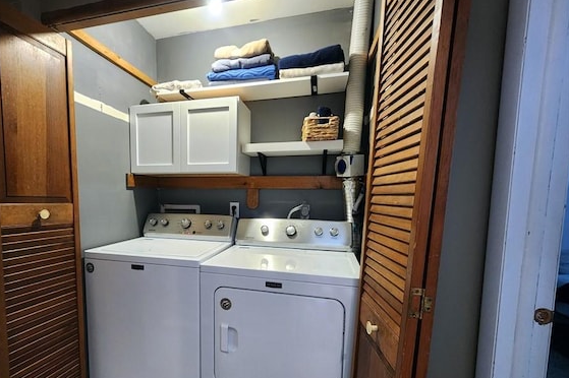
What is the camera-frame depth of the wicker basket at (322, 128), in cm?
168.6
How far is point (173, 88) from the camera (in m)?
1.93
